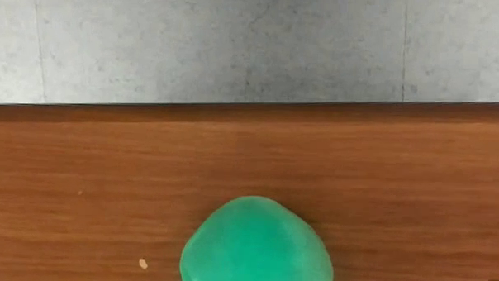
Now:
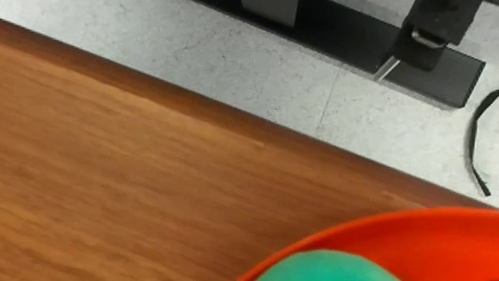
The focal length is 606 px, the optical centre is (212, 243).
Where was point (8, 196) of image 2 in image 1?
[386, 225]
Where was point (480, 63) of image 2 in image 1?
out of view
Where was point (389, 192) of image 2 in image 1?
out of view
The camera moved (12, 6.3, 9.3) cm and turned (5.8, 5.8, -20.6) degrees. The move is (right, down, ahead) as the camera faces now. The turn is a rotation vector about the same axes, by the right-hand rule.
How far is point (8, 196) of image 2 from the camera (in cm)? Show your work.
In image 1: (386, 225)
Lens distortion: small
Corrected for the turn = (386, 225) rotated by (-5.8, -5.8, 20.6) degrees = (308, 336)
Parallax in x = 308 - 8 = 300 px
Pixels from centre = 308 - 212 = 96 px
Depth = (focal length * move right - pixels from centre * move ahead) / parallax = (606 * 12 - 96 * 9.3) / 300 = (7272 - 892.8) / 300 = 6379.2 / 300 = 21.3 cm
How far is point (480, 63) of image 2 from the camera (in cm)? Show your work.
In image 1: out of view, so can't triangulate
Estimated depth ≈ 83.9 cm
